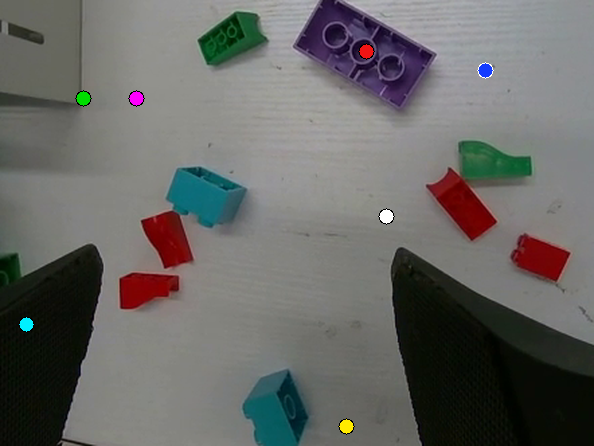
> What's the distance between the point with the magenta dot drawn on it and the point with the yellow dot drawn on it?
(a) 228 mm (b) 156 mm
(a)
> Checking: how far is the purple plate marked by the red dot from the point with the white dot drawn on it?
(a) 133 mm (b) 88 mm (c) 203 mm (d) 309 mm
(b)
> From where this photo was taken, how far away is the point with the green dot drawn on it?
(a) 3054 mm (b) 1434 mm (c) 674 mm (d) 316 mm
(d)
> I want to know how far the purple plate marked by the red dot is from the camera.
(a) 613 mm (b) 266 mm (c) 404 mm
(b)
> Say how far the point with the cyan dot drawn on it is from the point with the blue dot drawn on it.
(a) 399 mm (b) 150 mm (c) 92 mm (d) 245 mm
(d)
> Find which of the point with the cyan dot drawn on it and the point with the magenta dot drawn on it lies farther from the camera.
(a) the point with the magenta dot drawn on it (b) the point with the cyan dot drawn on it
(a)
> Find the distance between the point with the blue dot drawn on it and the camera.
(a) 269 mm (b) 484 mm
(a)
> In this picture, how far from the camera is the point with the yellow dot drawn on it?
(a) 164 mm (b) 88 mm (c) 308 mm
(c)
